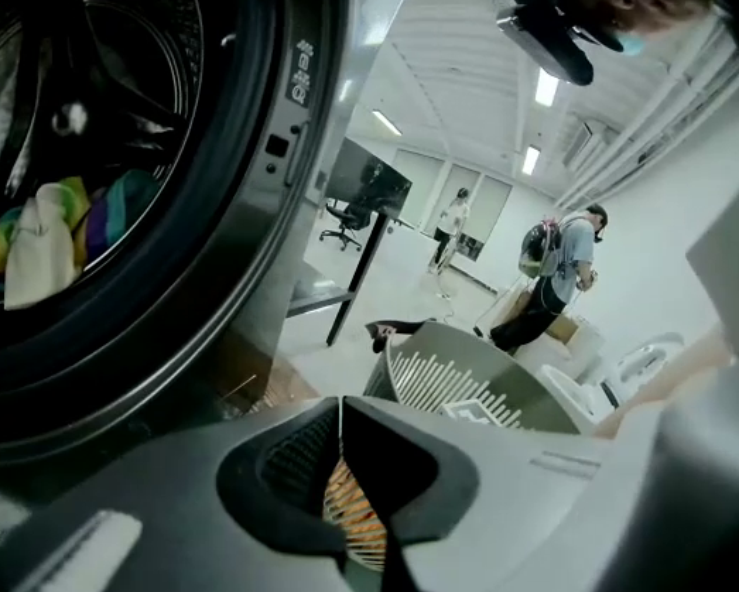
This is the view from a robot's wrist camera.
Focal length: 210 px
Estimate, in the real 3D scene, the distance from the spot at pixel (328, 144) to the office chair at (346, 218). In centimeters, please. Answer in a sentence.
Measured in 3D, the distance from the spot at pixel (328, 144) to the office chair at (346, 218) is 280.0 centimeters.
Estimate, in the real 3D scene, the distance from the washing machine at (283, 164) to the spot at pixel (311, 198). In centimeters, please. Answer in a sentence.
Measured in 3D, the distance from the washing machine at (283, 164) to the spot at pixel (311, 198) is 5.6 centimeters.
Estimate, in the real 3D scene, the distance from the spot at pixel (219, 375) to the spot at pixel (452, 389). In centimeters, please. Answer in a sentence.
Measured in 3D, the distance from the spot at pixel (219, 375) to the spot at pixel (452, 389) is 40.3 centimeters.
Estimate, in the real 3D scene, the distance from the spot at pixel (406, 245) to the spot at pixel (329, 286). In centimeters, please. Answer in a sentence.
Measured in 3D, the distance from the spot at pixel (406, 245) to the spot at pixel (329, 286) is 239.8 centimeters.
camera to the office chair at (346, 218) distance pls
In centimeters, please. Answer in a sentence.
From the viewpoint of this photo, the office chair at (346, 218) is 281.3 centimeters away.
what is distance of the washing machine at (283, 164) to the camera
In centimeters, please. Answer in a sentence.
The camera is separated from the washing machine at (283, 164) by 15.5 centimeters.
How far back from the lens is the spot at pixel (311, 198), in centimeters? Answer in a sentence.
By my estimate, the spot at pixel (311, 198) is 20.9 centimeters from the camera.
